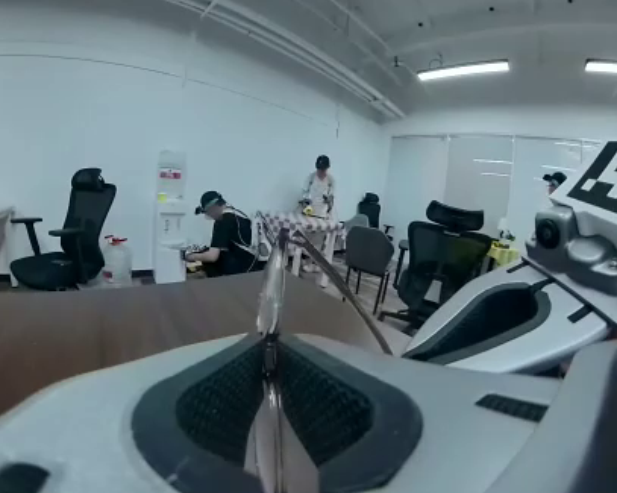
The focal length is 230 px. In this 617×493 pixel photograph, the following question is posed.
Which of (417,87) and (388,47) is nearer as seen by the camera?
(388,47)

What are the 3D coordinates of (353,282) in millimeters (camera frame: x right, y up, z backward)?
(558, -447, -2835)

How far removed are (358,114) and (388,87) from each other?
864mm

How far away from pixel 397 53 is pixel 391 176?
6.996 feet

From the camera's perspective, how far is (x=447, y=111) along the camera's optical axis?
3.34 meters

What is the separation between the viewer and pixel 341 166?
367.1 cm

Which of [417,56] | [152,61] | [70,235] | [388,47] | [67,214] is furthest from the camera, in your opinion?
[417,56]

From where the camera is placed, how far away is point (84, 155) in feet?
4.32

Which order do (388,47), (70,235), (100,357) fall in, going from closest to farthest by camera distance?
(100,357), (70,235), (388,47)

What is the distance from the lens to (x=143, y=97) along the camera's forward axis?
5.000 ft

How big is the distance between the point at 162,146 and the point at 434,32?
3838mm

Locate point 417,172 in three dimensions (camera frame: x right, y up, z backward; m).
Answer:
(1.981, 1.276, -3.875)

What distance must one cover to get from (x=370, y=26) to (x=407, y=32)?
0.56 metres

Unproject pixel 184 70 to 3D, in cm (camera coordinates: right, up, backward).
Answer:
(-120.6, 178.9, -169.6)

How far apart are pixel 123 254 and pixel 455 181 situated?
14.911 ft

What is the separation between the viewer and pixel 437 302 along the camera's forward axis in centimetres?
151.4

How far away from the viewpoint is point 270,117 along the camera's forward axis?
255.3cm

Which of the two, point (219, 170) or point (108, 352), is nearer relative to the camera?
point (108, 352)

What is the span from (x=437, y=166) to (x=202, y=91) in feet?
12.28

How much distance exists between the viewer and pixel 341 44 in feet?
9.07

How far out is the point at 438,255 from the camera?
1.42 m

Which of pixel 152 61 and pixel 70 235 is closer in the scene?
pixel 70 235

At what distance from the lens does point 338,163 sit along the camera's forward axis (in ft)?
11.82
